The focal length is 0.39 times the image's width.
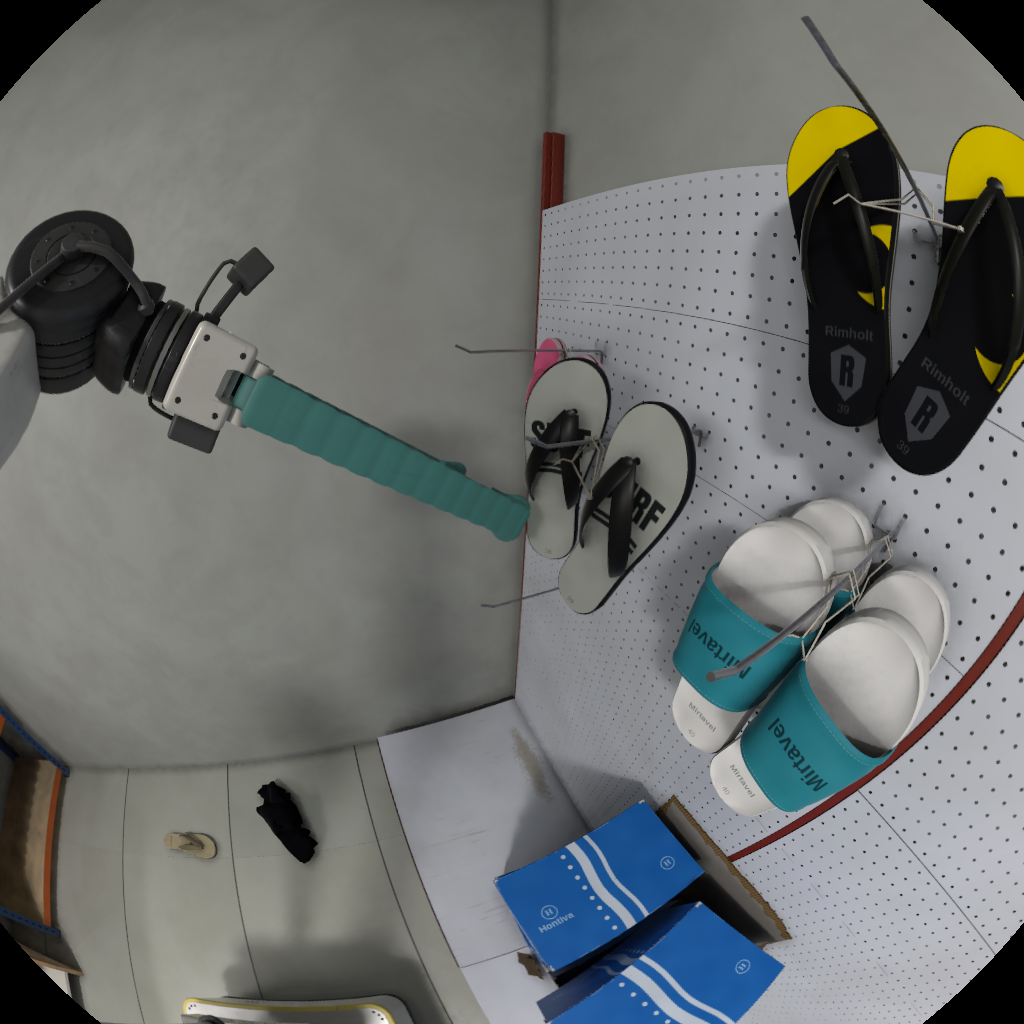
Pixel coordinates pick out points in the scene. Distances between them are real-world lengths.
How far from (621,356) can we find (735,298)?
228 mm

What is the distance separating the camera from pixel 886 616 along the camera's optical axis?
160mm

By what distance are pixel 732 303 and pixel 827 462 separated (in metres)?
0.21

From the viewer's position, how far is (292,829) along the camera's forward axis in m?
0.90

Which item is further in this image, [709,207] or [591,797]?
[591,797]

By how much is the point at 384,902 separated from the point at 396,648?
0.93 meters

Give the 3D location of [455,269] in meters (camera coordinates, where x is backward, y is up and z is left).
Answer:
(-0.712, 0.505, 0.118)

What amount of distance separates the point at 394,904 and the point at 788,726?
1408mm

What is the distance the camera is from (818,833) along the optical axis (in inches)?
11.30

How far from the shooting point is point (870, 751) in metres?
0.15

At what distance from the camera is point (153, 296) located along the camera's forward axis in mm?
140

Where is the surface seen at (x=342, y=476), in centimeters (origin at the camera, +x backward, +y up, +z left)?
(-83.6, 8.0, 38.3)

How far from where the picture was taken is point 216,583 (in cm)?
80.5

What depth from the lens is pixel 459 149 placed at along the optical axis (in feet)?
1.86

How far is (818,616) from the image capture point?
0.668 ft

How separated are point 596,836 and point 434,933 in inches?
33.54

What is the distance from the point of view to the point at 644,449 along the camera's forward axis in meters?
0.34

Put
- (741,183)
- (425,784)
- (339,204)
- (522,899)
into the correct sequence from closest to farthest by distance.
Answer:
(741,183)
(522,899)
(339,204)
(425,784)

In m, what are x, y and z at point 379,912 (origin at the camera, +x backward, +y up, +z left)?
(-0.757, -1.302, 0.431)

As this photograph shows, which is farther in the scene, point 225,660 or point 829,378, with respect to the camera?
point 225,660

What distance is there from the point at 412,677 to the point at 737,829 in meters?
1.09

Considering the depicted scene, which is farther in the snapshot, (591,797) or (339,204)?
(591,797)

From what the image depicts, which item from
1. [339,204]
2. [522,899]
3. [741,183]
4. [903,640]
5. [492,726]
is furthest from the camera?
[492,726]
